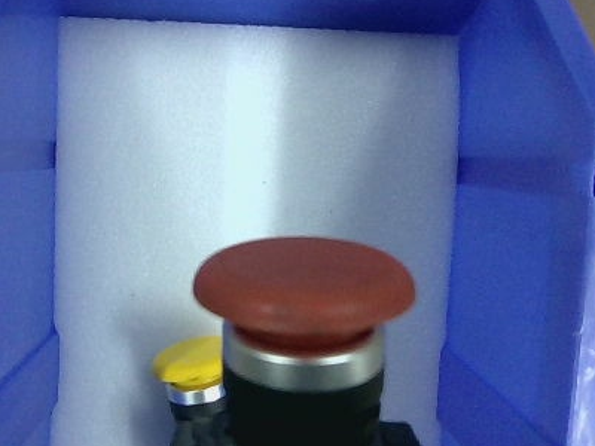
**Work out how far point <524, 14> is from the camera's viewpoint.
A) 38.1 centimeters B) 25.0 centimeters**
B

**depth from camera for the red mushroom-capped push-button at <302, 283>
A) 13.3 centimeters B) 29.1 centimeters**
A

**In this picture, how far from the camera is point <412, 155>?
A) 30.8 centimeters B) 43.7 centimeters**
A

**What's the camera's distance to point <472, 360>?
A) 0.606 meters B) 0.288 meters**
B

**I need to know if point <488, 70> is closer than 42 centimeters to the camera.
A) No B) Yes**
B

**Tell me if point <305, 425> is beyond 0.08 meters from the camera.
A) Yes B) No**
A

